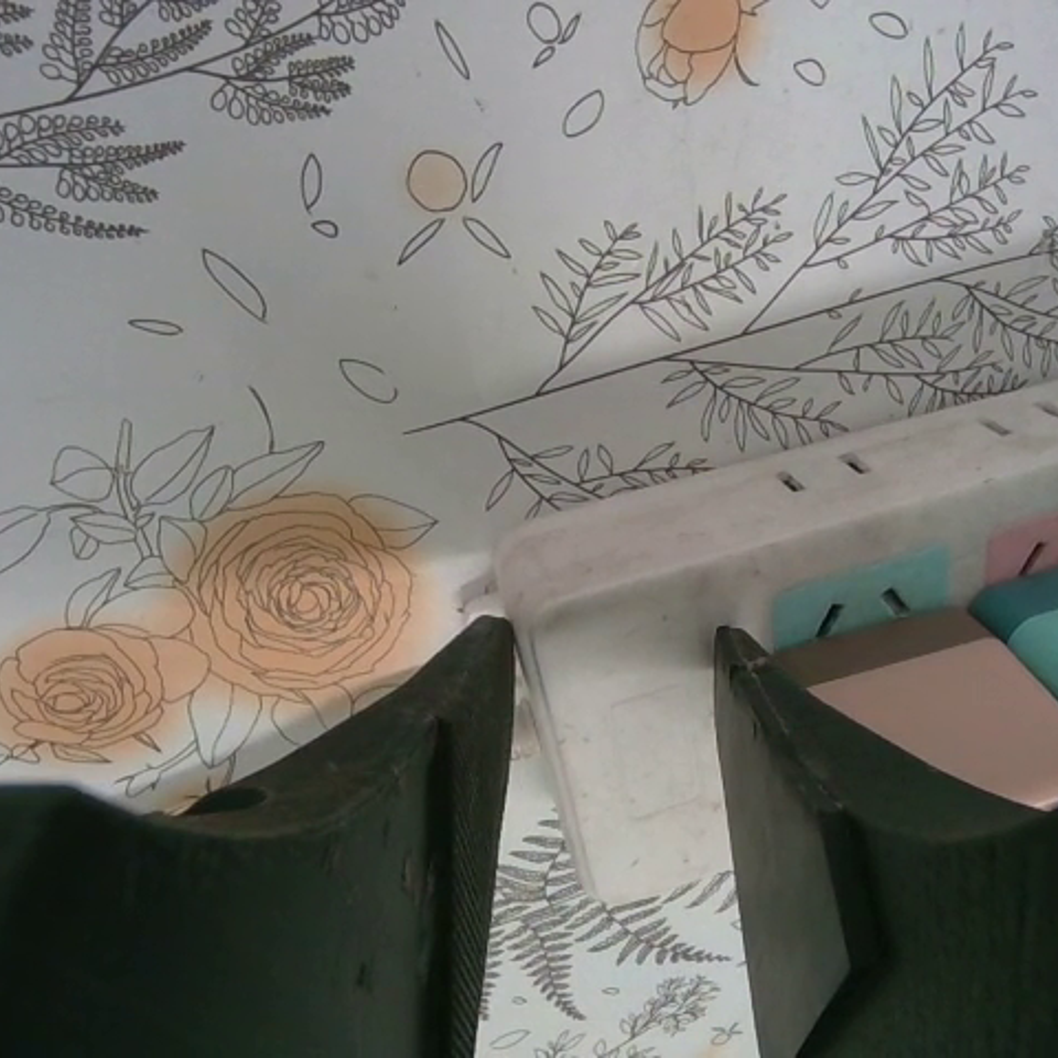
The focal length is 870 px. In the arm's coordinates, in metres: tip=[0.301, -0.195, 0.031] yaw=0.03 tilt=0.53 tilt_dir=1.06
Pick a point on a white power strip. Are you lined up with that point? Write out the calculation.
White power strip: pixel (618, 589)
Going straight down, the gripper lands at: (609, 639)
Error right in the picture ~ 0.000 m
Error up in the picture ~ 0.012 m
Picture right, in the arm's axes = (cos(yaw), sin(yaw)) = (cos(0.03), sin(0.03)) = (1.000, 0.030)
Picture up, in the arm's axes = (-sin(yaw), cos(yaw)) = (-0.030, 1.000)
Move = error right * picture right + error up * picture up = 0.000 * (1.000, 0.030) + 0.012 * (-0.030, 1.000) = (0.000, 0.012) m
Goal = tip + move = (0.301, -0.195) + (0.000, 0.012) = (0.301, -0.183) m
Distance to move = sqrt(0.000**2 + 0.012**2) = 0.012 m
Lined up (within 0.02 m)? 0.012 < 0.02, so yes
